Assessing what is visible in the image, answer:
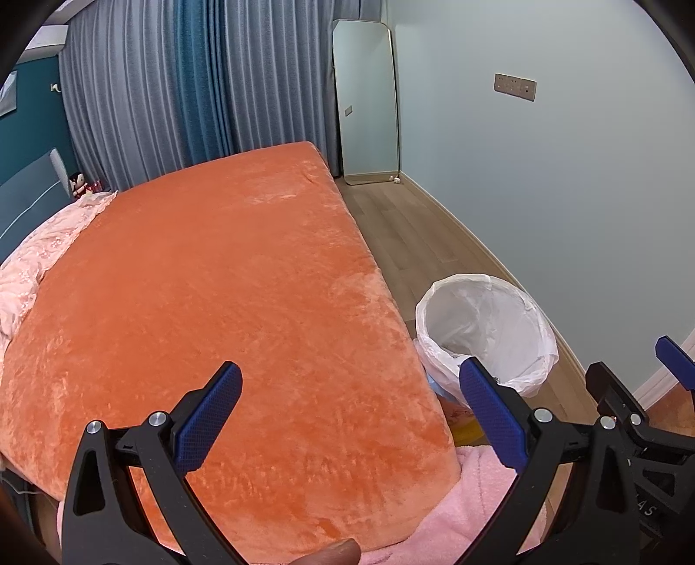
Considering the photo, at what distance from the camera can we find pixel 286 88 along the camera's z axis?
1551mm

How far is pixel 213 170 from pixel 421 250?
3.920 feet

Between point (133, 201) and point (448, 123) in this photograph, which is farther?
point (448, 123)

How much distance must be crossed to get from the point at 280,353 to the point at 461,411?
1.059 feet

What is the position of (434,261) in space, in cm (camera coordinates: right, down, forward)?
(44.6, -10.8, 133.3)

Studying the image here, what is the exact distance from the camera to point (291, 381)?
364mm

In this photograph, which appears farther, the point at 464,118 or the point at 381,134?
the point at 381,134

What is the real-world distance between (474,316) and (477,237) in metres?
1.011

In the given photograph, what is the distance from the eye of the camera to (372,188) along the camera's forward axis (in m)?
2.039

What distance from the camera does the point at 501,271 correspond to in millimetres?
1186

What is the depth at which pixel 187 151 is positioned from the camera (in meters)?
1.619

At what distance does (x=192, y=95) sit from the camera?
1356 millimetres

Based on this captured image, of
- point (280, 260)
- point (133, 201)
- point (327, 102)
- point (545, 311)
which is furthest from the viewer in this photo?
point (327, 102)

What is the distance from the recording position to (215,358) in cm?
39.6

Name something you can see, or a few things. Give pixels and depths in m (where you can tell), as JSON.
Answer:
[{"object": "pink quilt", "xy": [39, 261]}, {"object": "orange bedspread", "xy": [209, 304], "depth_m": 0.490}]

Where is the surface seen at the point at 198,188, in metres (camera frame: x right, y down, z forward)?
(-0.670, -0.417, 1.008)

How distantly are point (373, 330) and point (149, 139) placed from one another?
88.96 inches

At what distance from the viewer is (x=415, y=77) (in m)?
1.434
